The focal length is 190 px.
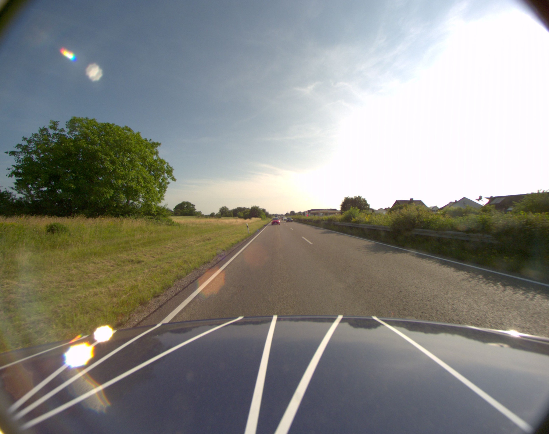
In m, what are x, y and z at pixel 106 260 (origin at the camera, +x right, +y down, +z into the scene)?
(-6.93, 1.70, 7.89)

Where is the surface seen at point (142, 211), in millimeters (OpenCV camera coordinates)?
(-13735, -831, 19896)

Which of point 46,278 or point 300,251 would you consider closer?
point 46,278

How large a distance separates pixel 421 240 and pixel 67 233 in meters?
18.0

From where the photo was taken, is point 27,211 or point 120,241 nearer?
point 120,241

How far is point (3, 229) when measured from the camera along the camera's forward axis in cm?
941

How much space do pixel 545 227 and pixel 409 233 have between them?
474 centimetres

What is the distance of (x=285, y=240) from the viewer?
529 inches

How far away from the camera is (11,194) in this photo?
64.2ft

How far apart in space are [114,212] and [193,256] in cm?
1570

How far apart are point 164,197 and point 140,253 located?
14.5 m

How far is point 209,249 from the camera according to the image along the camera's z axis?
971 cm

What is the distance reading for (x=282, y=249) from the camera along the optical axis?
996 cm

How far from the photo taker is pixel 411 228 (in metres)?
9.54

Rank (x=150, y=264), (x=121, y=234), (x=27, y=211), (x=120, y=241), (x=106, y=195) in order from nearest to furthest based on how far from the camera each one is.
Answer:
1. (x=150, y=264)
2. (x=120, y=241)
3. (x=121, y=234)
4. (x=106, y=195)
5. (x=27, y=211)

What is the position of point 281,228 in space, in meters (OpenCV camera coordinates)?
(0.88, 1.29, 27.04)

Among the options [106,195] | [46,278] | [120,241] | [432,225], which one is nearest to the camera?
[46,278]

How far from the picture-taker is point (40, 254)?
7599 mm

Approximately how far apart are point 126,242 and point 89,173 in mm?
11862

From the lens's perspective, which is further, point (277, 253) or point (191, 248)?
point (191, 248)

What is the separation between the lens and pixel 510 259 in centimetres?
552

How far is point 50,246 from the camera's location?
8.31 metres

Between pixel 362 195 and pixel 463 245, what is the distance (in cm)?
6051
